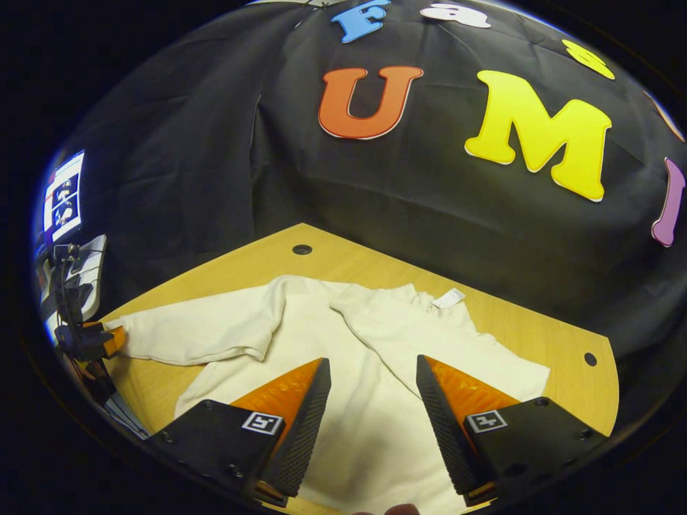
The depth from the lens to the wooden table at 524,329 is 38.8 cm.
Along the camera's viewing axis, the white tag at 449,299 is 48.9 cm out.
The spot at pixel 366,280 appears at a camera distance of 54.5 cm.
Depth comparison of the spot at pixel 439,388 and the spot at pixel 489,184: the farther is the spot at pixel 489,184.
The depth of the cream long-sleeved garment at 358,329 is 38.6 cm.
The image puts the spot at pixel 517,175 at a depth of 38.8 cm.
